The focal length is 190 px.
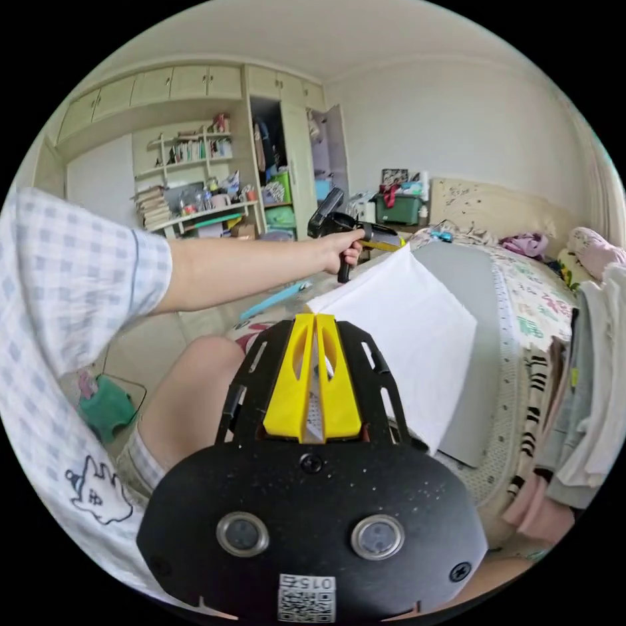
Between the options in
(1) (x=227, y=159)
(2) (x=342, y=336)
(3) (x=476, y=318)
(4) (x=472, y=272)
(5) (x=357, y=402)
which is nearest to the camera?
(5) (x=357, y=402)

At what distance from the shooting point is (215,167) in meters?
1.817

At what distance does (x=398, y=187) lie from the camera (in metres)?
1.689

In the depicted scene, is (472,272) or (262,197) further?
(262,197)

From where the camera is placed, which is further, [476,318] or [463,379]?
[476,318]

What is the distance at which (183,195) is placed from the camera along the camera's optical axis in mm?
1541

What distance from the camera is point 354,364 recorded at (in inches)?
3.17

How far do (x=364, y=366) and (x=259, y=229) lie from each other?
2296 millimetres

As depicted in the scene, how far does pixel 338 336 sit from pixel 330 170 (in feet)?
10.267

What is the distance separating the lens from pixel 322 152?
7.173 feet

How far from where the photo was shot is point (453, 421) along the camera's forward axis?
198 mm

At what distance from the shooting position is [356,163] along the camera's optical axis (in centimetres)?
207.4

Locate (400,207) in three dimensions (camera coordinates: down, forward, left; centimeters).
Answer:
(-115.6, 173.8, -95.2)

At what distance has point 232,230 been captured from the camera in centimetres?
204.0

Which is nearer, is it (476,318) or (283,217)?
(476,318)

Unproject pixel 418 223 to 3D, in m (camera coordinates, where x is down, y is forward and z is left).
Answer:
(-1.013, 1.766, -1.183)

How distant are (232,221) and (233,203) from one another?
0.240 meters

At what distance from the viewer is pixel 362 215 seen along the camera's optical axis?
1935 mm

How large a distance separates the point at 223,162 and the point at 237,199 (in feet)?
2.426

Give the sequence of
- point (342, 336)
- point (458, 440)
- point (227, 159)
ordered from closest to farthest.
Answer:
point (342, 336) < point (458, 440) < point (227, 159)

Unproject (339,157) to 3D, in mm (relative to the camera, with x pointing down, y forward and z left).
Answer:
(-2244, 2141, -378)

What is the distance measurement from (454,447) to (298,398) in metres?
0.264

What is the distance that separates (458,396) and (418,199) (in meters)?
2.134
